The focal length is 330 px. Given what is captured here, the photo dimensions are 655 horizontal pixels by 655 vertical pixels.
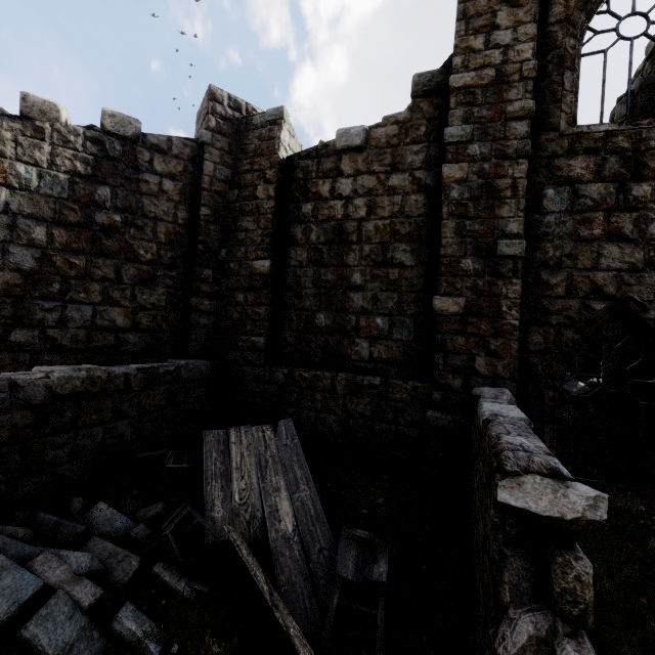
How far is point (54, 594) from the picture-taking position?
2.81 meters

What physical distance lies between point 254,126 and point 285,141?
0.82 m

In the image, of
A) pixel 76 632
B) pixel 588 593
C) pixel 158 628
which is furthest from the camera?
pixel 158 628

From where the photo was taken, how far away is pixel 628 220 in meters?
5.14

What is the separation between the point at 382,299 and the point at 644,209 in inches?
168

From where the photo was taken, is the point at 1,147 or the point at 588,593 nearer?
the point at 588,593

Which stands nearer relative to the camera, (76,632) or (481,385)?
(76,632)

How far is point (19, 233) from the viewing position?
5.78 meters

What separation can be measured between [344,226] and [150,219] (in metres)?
4.07

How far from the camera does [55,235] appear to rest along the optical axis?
19.9ft

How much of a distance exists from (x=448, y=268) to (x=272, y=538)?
15.9ft

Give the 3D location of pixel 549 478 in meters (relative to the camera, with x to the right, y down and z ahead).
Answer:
(1.40, 0.96, 2.07)

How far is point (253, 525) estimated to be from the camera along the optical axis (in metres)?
4.06

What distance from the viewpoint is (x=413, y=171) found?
6.33 metres

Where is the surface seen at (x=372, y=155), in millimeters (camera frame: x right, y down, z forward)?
(904, -3503, 6652)

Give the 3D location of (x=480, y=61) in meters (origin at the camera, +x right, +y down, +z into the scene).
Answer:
(2.67, -4.64, 5.72)

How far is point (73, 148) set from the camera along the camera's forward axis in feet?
20.1

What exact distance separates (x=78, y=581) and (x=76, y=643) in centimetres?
46

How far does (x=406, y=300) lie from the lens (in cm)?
628

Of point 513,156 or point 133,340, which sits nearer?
point 513,156

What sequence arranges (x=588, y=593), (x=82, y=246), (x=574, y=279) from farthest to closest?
(x=82, y=246) > (x=574, y=279) > (x=588, y=593)

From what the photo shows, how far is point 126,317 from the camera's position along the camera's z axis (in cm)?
673

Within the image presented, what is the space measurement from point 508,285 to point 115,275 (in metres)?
7.35
